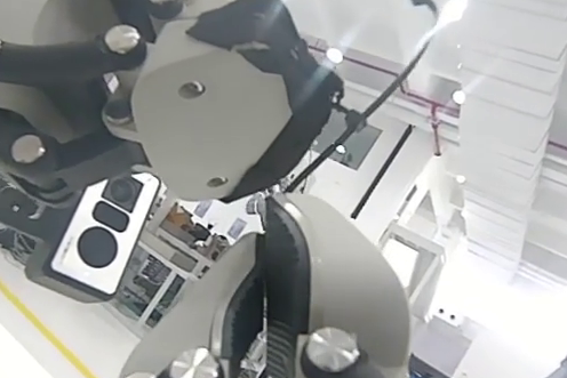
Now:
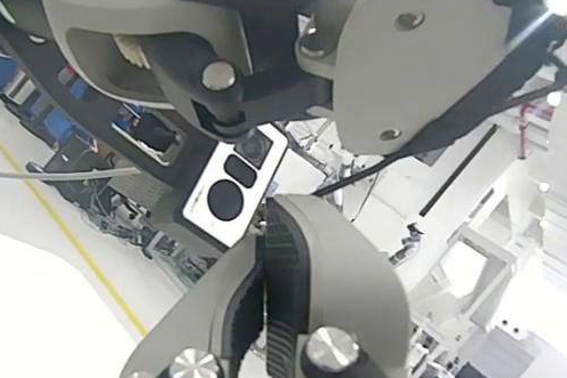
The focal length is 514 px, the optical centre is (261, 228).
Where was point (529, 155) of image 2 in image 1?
[444, 151]
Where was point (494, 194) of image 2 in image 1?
[417, 191]
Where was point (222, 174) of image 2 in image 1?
[91, 221]
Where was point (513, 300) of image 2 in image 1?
[446, 289]
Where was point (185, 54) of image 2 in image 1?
out of view
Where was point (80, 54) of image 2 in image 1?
out of view
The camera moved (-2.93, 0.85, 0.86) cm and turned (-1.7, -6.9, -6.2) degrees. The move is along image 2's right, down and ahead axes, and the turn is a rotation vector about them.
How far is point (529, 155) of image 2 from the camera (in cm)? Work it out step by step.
Match in image 1: (444, 151)
Lens distortion: small
Without the rotation = (444, 151) rotated by (1.7, 6.9, 6.2) degrees = (527, 156)
Parallax in x = 527 − 529 = -2 px, too small to triangulate
Estimated depth ≈ 687.9 cm
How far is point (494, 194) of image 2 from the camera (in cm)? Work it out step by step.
Match in image 1: (417, 191)
Lens distortion: small
Without the rotation = (417, 191) rotated by (1.7, 6.9, 6.2) degrees = (492, 195)
Parallax in x = 492 − 494 = -2 px, too small to triangulate
Estimated depth ≈ 716.1 cm
